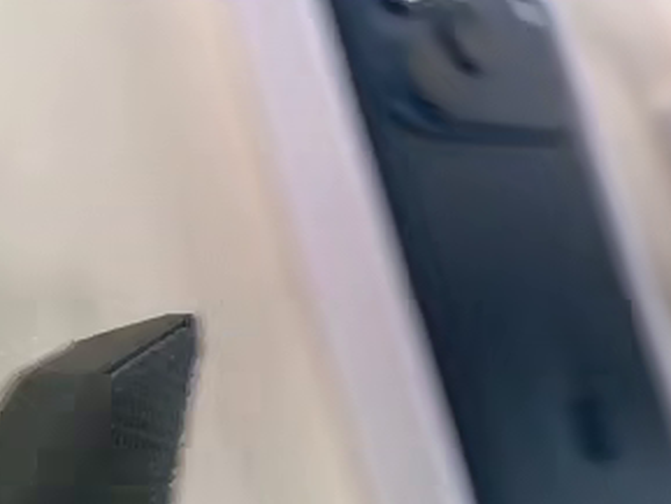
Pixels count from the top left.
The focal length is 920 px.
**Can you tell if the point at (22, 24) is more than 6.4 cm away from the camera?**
yep

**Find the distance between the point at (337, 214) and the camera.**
It's roughly 16.0 cm from the lens.

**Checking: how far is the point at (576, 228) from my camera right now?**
Its depth is about 20.5 cm.

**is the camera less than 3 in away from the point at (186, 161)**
nope

